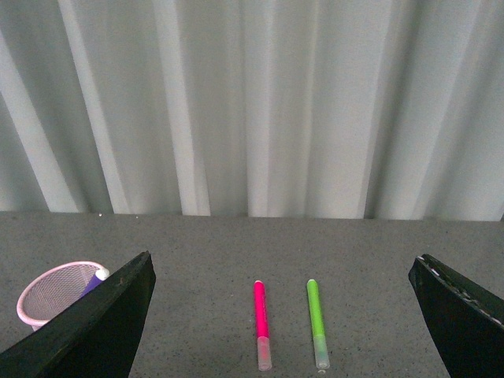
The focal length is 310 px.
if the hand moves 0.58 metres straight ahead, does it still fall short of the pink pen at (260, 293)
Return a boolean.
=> false
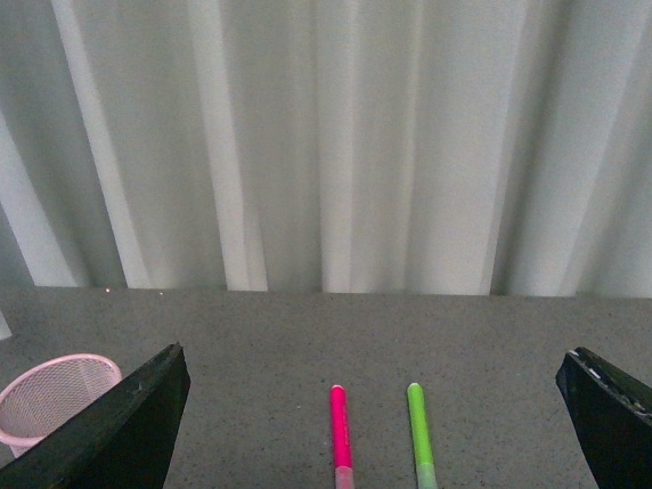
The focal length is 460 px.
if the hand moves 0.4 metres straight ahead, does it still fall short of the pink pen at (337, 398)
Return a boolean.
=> false
